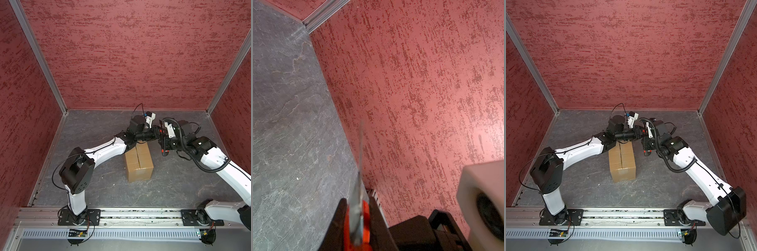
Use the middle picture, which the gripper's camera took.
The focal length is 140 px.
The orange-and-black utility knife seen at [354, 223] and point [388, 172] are 58 cm apart.
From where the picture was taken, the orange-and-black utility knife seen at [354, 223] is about 7 cm away.
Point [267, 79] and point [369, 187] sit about 58 cm from each other.
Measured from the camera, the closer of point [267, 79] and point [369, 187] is point [267, 79].
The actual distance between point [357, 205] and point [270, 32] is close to 47 cm.
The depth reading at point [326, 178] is 40 cm.
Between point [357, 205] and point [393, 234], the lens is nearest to point [357, 205].
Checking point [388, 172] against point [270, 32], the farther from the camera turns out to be point [388, 172].
